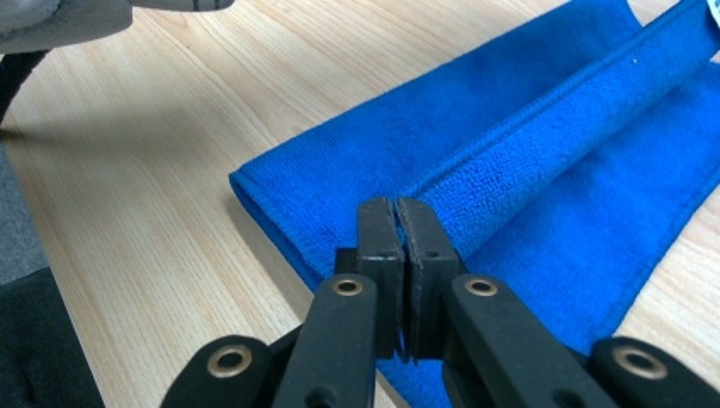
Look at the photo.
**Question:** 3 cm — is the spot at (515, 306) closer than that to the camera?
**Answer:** no

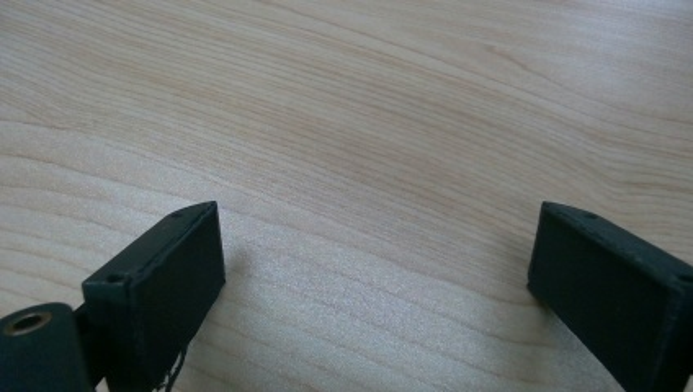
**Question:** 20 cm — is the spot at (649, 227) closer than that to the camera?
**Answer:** yes

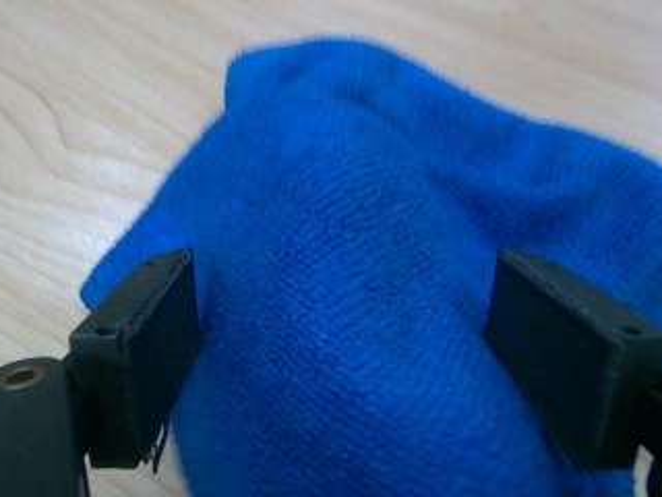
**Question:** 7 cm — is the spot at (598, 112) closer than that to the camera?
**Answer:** no

